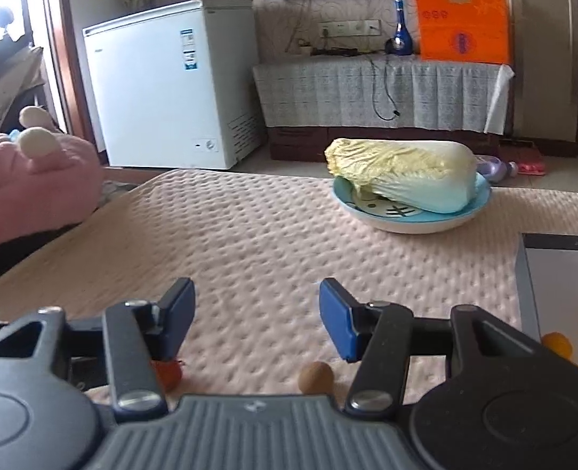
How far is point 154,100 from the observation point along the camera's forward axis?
1869 millimetres

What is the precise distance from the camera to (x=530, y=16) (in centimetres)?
151.0

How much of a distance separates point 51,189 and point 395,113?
4.917 feet

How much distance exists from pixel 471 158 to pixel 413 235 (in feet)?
0.379

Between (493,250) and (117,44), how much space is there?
2.032 metres

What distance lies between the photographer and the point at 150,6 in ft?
7.242

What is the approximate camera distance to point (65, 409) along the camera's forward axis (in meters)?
0.050

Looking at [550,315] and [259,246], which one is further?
[259,246]

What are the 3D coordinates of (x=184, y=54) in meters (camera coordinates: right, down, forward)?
(-0.487, -0.847, 1.684)

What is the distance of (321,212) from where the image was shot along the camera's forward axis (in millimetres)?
509

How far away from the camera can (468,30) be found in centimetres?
138.2

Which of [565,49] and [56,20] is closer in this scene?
[565,49]

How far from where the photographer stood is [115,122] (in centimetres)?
202.9

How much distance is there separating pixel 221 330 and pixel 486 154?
5.502 ft

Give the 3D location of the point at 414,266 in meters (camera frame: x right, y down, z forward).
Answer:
(0.126, 0.033, 0.387)

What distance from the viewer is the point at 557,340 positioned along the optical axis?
0.229 metres

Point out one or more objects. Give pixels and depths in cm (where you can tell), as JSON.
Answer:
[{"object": "kiwi", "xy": [316, 377], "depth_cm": 25.8}, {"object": "box", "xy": [534, 289]}]

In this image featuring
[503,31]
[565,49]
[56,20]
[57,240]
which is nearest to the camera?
[57,240]
